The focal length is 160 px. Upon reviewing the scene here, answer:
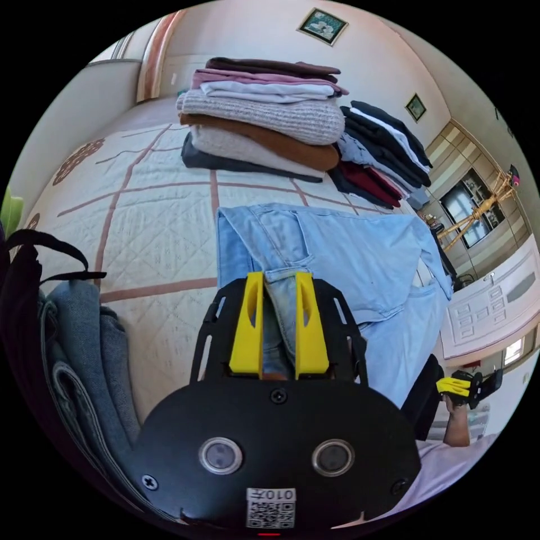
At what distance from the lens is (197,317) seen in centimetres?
18.8

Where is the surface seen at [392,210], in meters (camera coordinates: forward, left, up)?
(0.672, -0.669, 0.363)

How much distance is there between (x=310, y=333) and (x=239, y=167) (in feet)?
1.359

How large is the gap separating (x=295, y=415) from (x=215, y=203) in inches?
13.01

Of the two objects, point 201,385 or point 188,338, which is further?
point 188,338

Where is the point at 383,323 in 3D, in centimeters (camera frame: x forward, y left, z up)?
(22.8, -19.7, -8.4)

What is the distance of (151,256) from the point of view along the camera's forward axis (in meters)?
0.200

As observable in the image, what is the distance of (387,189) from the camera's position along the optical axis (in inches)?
19.74

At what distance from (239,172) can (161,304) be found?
1.157ft

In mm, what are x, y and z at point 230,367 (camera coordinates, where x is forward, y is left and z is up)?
(63, 18, -41)

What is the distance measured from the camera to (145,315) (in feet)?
0.542

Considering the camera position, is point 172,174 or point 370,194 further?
point 370,194

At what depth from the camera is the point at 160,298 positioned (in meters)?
0.181

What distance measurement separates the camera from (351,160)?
396 millimetres

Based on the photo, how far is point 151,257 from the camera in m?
0.199

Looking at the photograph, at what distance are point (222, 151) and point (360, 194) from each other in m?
0.534

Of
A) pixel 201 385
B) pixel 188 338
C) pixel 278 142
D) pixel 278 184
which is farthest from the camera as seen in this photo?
pixel 278 184

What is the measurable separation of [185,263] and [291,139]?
366mm

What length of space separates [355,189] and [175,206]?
0.605 metres

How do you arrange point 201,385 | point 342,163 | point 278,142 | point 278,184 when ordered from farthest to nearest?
point 342,163, point 278,184, point 278,142, point 201,385

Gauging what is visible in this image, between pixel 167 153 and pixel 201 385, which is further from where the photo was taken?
pixel 167 153

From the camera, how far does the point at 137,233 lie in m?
0.204

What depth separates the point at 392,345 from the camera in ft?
0.732
